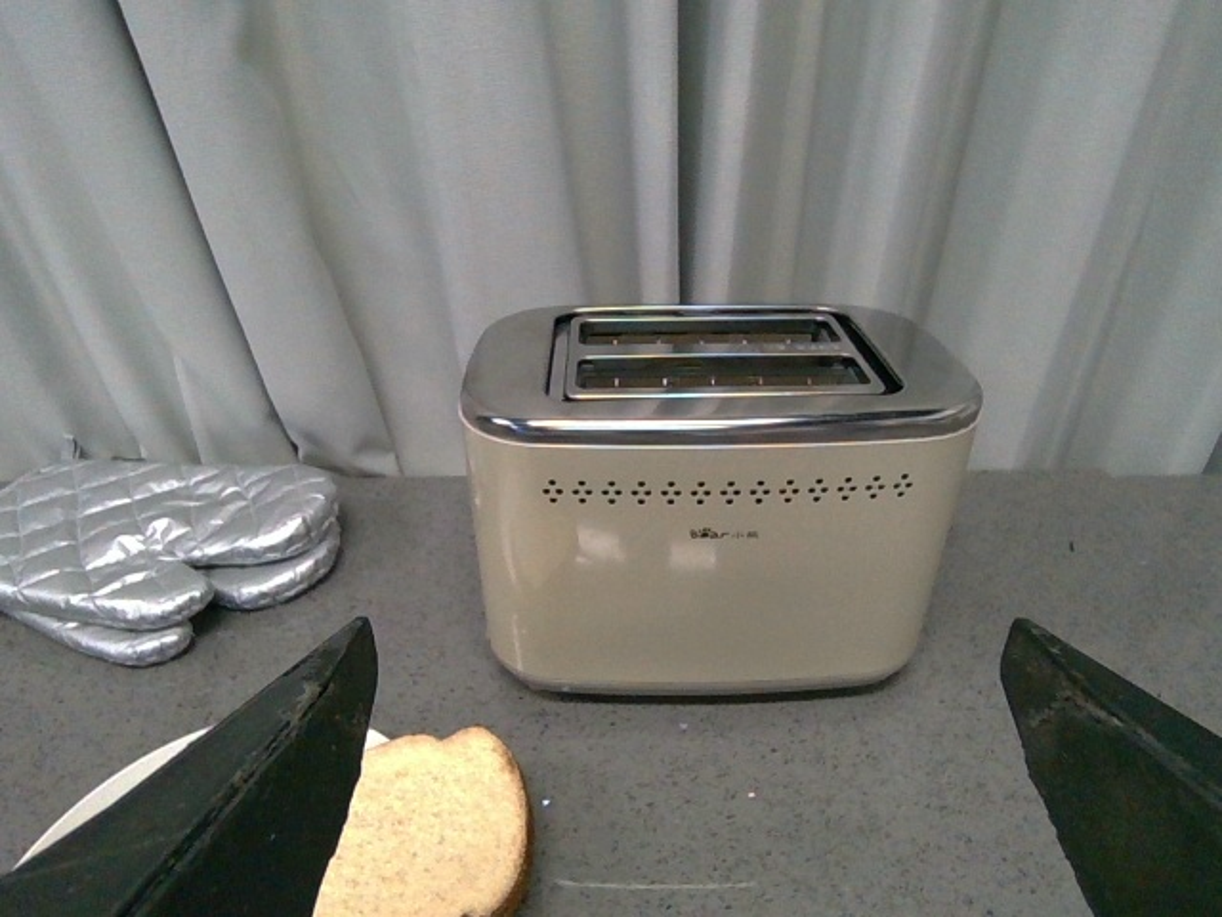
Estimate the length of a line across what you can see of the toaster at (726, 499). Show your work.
True size: about 23.4 cm
Edges: (472, 499), (955, 499)
Apparent size = 955 - 472 = 483 px
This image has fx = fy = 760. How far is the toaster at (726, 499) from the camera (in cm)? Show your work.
Distance from the camera = focal length * true size / apparent size = 760 * 23.4 / 483 = 36.8 cm
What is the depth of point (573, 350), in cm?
39.1
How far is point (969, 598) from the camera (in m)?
0.505
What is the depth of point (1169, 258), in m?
0.578
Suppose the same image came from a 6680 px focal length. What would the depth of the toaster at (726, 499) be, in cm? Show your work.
Distance from the camera = focal length * true size / apparent size = 6680 * 23.4 / 483 = 323.6 cm
